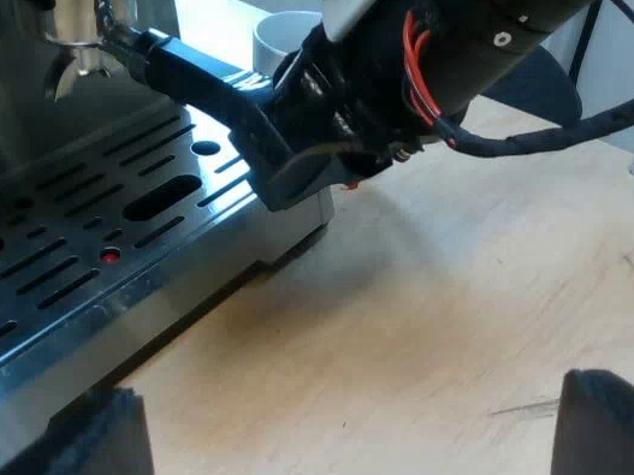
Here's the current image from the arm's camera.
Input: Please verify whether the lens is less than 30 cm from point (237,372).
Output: no
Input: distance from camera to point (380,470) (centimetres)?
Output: 36.3 cm
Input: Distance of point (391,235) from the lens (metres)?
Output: 0.514 m
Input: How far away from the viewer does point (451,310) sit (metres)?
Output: 0.460 m
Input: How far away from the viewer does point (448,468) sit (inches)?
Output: 14.5 in
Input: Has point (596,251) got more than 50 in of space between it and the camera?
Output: no
